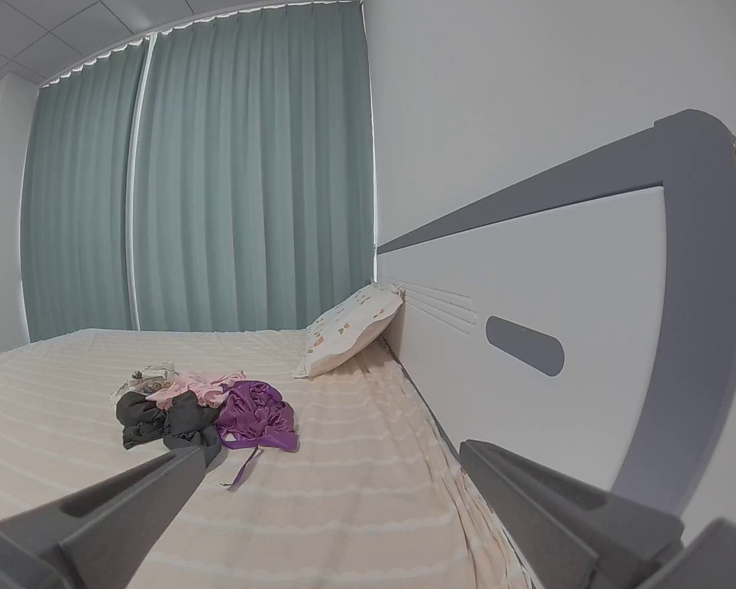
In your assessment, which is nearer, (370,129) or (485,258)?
(485,258)

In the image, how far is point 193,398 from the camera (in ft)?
1.675

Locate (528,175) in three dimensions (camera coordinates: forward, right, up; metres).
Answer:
(0.293, 0.188, 0.136)

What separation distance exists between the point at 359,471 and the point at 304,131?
6.404 ft

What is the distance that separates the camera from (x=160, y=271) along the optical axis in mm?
1688

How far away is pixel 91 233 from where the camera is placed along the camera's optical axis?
1.571 m

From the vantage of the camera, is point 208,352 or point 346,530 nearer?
point 346,530

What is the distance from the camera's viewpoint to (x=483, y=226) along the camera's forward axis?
410mm

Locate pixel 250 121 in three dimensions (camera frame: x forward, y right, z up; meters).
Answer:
(1.665, -0.775, 1.224)

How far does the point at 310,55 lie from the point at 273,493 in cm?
244.8

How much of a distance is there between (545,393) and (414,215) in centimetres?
66.3

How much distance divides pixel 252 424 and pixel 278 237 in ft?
4.776

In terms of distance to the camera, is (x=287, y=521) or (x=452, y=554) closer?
(x=452, y=554)

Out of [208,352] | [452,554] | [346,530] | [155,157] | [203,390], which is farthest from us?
[155,157]

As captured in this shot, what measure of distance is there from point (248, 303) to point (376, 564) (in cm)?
176.7

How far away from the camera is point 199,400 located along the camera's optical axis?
1.749 ft

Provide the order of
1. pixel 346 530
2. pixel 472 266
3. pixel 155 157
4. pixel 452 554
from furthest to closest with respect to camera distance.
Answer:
1. pixel 155 157
2. pixel 472 266
3. pixel 346 530
4. pixel 452 554

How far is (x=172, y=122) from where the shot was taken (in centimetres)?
158.4

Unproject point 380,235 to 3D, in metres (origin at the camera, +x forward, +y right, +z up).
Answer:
(1.578, 0.073, 0.334)

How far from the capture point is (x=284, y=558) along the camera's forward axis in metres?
0.254

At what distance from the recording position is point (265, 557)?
0.250 metres

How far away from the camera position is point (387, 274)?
3.892ft

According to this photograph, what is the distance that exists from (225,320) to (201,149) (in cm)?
125.4
